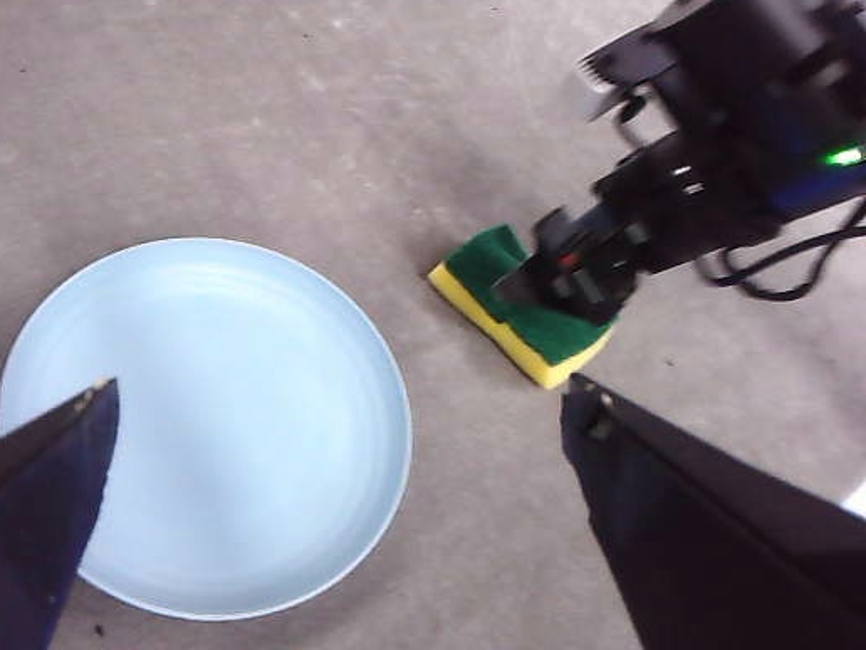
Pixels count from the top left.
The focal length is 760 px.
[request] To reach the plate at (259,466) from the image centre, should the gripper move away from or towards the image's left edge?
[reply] towards
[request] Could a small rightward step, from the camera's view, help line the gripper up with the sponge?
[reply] yes
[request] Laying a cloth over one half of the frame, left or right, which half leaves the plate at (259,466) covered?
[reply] left
